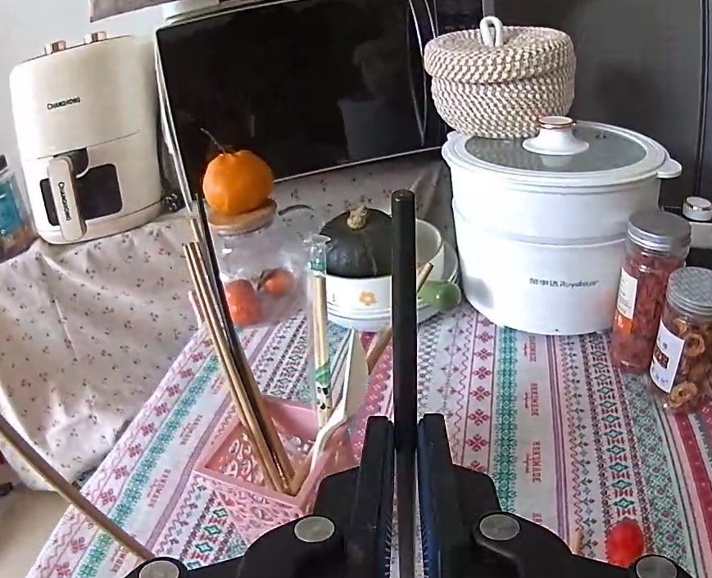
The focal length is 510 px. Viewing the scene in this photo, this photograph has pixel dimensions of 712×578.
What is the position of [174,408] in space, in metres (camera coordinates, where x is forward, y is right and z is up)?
(0.482, -0.187, -0.120)

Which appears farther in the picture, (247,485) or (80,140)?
(80,140)

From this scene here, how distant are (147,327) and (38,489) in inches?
15.99

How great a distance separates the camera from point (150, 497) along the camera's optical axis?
38.7 cm

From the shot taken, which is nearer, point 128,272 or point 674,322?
point 674,322

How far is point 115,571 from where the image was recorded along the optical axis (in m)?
0.321

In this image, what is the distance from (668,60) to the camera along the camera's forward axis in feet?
1.716

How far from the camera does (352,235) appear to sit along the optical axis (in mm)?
532

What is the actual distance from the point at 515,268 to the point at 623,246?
105 mm

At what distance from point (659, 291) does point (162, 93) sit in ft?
1.976

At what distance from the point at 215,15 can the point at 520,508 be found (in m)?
0.622

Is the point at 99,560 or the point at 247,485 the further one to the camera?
the point at 99,560

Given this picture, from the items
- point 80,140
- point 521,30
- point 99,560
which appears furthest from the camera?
point 80,140

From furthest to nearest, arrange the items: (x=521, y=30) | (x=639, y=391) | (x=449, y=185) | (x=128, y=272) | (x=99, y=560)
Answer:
1. (x=449, y=185)
2. (x=128, y=272)
3. (x=521, y=30)
4. (x=639, y=391)
5. (x=99, y=560)

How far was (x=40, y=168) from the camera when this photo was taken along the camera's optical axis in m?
0.626

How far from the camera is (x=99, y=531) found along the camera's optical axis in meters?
0.356

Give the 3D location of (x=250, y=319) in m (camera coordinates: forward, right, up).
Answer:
(0.591, -0.126, -0.036)

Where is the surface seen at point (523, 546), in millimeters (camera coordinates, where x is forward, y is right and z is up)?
(68, 25, -40)

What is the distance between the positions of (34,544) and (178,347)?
1.539 ft

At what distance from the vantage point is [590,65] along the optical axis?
684mm

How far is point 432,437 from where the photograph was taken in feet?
0.364

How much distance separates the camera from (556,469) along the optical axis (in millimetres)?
354

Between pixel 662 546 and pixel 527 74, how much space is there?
1.406ft
